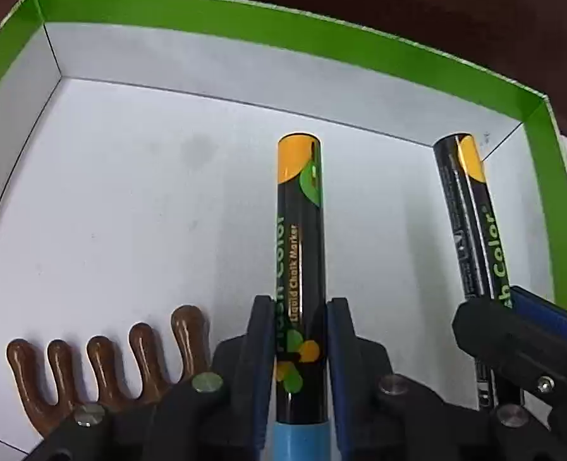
Give the pixel coordinates of the green box.
(304, 26)
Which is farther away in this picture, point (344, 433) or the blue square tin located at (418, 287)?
Not in the image.
From the camera, how far is the brown comb located at (108, 374) (m)? Number only.
0.137
